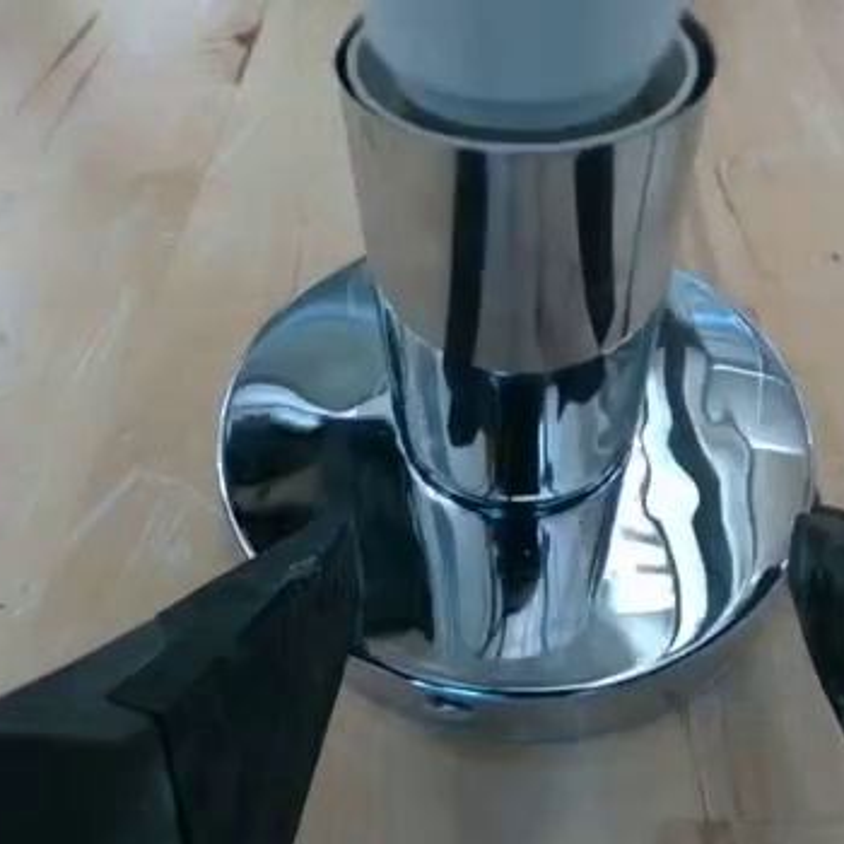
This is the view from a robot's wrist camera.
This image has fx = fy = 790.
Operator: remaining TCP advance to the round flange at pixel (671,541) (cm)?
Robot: Approximately 1.2 cm
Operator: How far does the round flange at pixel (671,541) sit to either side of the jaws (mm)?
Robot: 17 mm to the right
